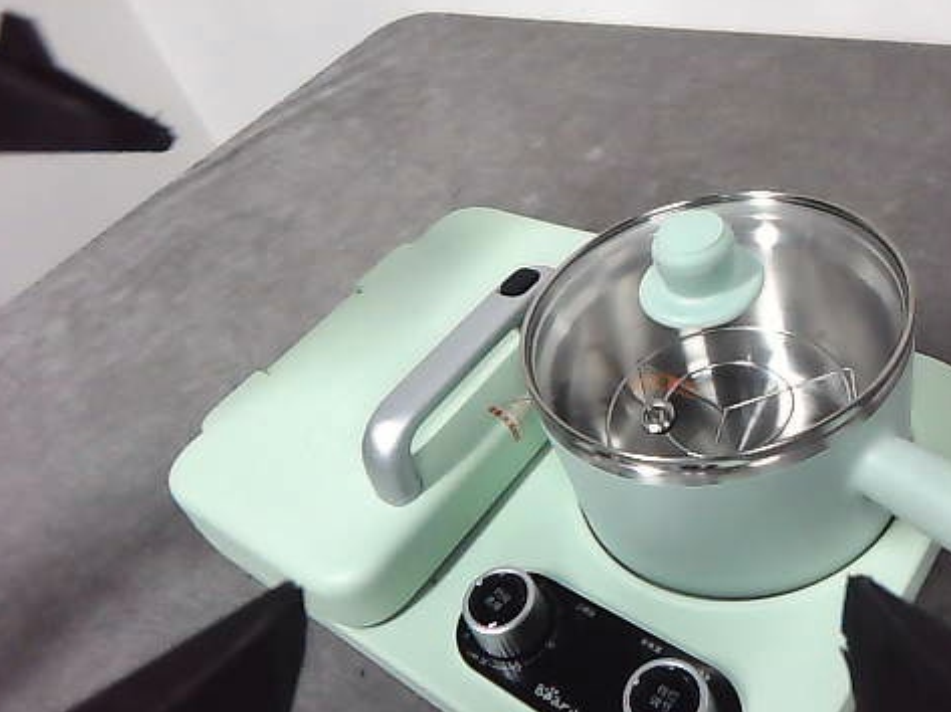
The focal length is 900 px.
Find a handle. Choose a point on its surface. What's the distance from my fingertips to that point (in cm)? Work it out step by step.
Where the fingertips would meet: at (580, 609), depth ≈ 12.3 cm
Handle: at (393, 425), depth ≈ 40.6 cm
Ahead = object depth − fingertip depth = 40.6 − 12.3 = 28.3 cm
Right of the fingertips ≈ -8.2 cm
Down from the fingertips ≈ -1.4 cm
Total distance = √(ahead² + right² + down²) = √(28.3² + (-8.2)² + (-1.4)²) = 29.5 cm
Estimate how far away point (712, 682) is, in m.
0.347
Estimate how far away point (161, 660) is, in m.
0.098
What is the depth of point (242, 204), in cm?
84.8
